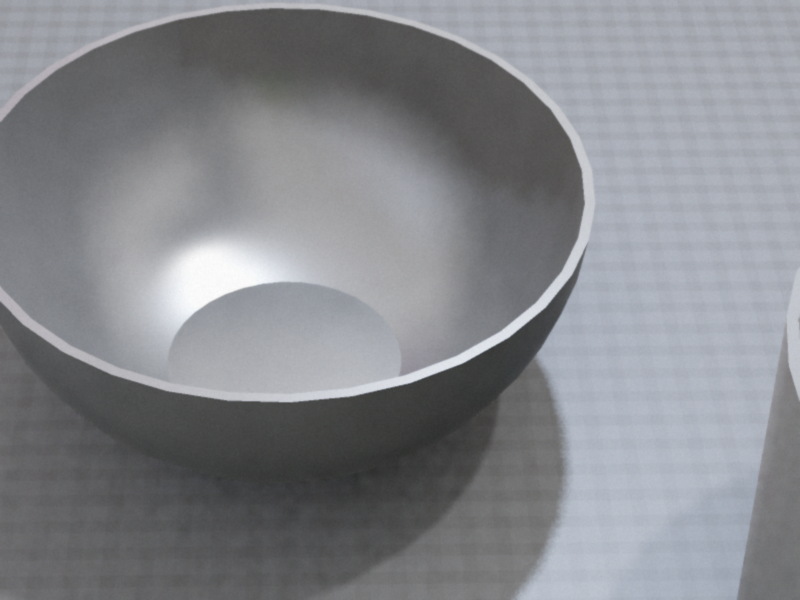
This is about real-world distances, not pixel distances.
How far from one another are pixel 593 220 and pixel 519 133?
7.5 cm

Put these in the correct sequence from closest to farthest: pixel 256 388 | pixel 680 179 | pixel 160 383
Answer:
pixel 160 383
pixel 256 388
pixel 680 179

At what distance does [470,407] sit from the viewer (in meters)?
0.548

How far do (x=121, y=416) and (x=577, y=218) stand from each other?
150 mm

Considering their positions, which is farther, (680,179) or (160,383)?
(680,179)

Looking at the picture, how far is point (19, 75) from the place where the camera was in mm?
747

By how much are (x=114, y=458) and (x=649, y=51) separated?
0.954 ft

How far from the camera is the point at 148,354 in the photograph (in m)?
0.627

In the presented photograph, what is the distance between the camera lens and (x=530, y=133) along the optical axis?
622 mm

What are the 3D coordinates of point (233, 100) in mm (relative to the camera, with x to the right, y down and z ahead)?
(-56, -68, 660)

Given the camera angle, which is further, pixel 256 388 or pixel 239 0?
pixel 239 0

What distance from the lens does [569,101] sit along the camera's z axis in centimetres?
74.3

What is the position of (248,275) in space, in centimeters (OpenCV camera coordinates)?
(-5.1, -0.8, 65.7)

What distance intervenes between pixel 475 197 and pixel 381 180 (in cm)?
3.7

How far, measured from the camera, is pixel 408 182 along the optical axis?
0.658 meters

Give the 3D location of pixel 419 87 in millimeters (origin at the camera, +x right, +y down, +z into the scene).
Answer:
(7, -71, 650)

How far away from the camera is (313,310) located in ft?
2.122

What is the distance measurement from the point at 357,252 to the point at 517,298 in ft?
0.234

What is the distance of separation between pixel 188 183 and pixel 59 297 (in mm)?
69

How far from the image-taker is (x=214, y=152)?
662 millimetres

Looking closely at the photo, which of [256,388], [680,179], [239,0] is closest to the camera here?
[256,388]

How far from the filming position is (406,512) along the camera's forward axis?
58.7 centimetres
